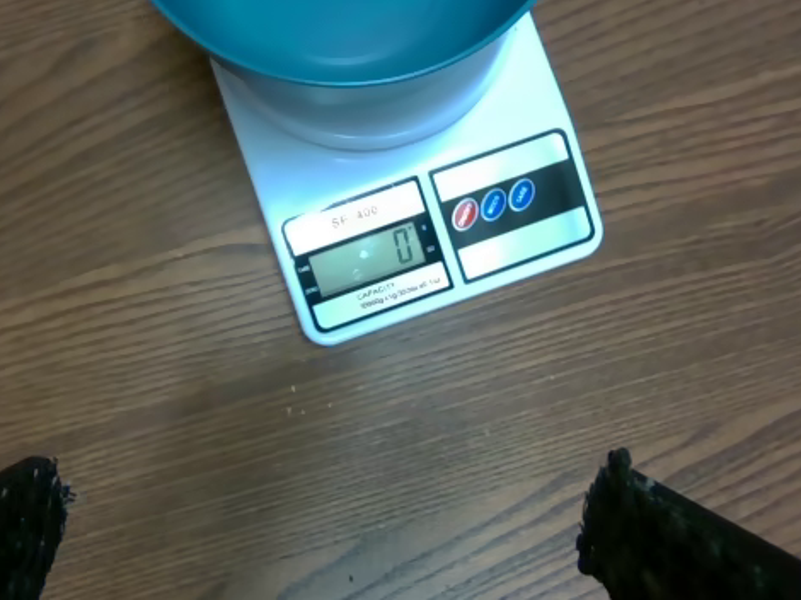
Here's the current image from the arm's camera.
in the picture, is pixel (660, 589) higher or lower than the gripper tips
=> lower
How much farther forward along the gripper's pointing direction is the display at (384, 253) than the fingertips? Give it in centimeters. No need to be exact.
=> approx. 17 cm
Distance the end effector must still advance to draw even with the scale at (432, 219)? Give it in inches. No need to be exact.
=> approx. 7 in
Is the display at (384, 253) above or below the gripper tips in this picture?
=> above
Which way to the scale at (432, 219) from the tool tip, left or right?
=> right
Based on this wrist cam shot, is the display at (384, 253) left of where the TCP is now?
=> nope
